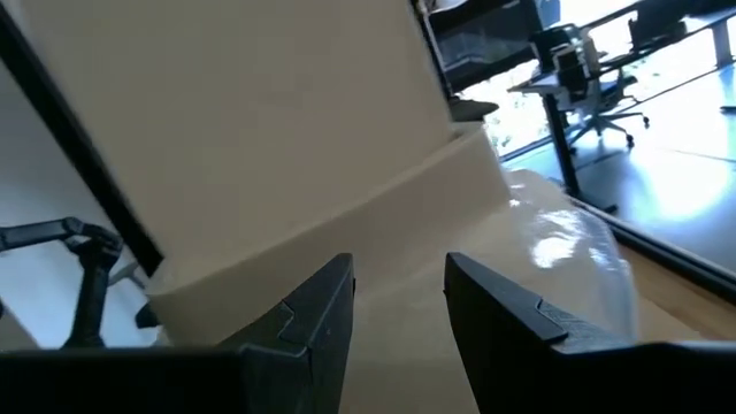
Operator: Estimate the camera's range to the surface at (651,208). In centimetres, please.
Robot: About 208.0 cm from the camera.
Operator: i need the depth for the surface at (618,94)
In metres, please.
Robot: Estimated at 2.970 m.
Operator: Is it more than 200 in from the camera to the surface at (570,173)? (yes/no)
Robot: no
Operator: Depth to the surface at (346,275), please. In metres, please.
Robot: The camera is 0.088 m from the surface at (346,275).
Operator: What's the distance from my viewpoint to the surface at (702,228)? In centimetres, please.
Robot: The depth is 178.0 cm.
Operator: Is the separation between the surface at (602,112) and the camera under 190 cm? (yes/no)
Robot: no
